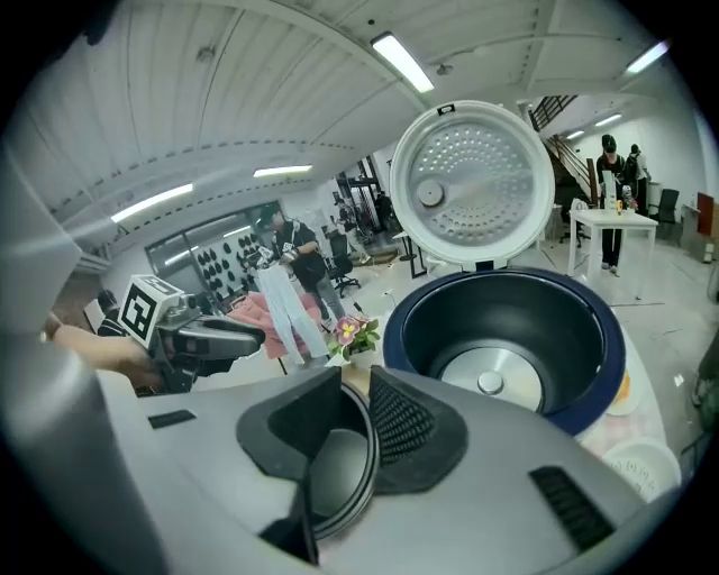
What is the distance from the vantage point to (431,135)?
210 millimetres

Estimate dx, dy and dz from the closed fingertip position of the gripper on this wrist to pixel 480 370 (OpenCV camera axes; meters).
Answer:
(0.209, 0.088, 0.121)

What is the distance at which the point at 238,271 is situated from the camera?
360.2 centimetres

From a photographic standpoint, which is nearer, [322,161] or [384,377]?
[384,377]

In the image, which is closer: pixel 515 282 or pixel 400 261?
pixel 515 282

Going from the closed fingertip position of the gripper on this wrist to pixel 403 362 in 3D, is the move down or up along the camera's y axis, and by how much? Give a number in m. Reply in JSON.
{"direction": "down", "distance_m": 0.026}

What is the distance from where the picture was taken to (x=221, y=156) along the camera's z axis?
5.887ft

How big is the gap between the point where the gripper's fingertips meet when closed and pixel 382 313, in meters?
2.02

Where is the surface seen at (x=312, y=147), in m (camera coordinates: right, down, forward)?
(-0.888, -2.698, 2.757)

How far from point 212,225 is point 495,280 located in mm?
4872

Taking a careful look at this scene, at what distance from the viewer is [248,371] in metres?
1.86

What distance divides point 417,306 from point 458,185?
0.682ft

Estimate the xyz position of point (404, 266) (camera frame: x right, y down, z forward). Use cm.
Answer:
(91.2, -34.7, 322.8)

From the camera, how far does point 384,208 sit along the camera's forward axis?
13.116 feet

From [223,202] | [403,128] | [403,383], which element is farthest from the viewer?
[223,202]

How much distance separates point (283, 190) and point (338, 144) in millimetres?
1947

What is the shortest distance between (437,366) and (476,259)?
19.1 cm

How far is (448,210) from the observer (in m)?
0.26

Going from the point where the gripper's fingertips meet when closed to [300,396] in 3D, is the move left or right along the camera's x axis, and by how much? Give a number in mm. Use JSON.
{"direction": "left", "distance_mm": 18}

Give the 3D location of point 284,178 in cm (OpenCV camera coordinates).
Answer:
(-180.9, -263.6, 361.1)

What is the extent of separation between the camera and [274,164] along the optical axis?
282.6 centimetres

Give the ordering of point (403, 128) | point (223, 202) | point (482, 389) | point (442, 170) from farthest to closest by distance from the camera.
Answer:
1. point (223, 202)
2. point (403, 128)
3. point (442, 170)
4. point (482, 389)

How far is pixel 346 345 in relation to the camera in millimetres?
362

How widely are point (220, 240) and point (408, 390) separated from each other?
4.73 metres

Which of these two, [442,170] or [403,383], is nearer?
[403,383]

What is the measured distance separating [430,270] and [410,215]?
5.168 feet

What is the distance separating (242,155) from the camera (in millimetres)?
2048
